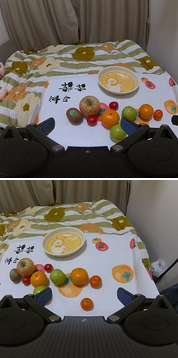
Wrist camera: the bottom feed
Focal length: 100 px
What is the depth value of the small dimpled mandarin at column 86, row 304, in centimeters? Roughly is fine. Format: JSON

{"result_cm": 28}

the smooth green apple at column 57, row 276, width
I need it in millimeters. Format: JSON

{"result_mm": 53}

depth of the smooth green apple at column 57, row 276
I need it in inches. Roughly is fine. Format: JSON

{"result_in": 12}

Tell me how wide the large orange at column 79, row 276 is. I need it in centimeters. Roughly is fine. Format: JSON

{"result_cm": 6}

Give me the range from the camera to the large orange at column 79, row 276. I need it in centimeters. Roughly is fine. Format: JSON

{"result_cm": 32}

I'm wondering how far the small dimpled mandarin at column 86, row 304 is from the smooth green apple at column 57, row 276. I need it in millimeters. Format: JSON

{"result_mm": 124}

